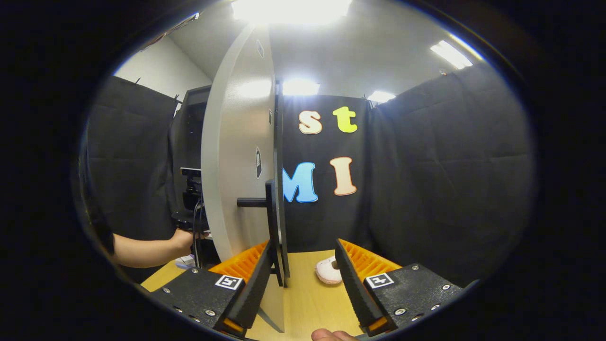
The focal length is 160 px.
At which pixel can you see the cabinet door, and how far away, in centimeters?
[237,166], 13.4 centimeters

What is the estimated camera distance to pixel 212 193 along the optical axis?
0.303 feet

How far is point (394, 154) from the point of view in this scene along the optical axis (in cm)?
84.7

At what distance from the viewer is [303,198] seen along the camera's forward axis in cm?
94.1

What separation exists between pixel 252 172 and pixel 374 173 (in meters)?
0.977

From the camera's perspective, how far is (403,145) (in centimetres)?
78.3

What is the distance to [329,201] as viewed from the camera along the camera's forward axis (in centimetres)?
96.6

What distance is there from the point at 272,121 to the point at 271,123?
0.068 feet

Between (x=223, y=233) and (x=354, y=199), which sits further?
(x=354, y=199)

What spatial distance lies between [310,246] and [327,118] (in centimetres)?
107.5

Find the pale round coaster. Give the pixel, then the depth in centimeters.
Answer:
(327, 273), 48.5 centimeters

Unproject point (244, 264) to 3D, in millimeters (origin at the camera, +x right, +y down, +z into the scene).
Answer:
(-44, 76, 87)

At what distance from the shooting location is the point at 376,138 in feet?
3.324

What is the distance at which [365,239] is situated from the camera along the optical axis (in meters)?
0.943

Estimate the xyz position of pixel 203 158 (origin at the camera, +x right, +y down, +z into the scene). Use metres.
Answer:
(-0.071, -0.013, 0.090)

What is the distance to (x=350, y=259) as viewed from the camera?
0.092 metres

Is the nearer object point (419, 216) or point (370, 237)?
point (419, 216)

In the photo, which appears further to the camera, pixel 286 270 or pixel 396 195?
pixel 396 195

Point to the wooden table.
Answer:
[303, 303]

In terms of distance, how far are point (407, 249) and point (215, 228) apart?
0.982 metres
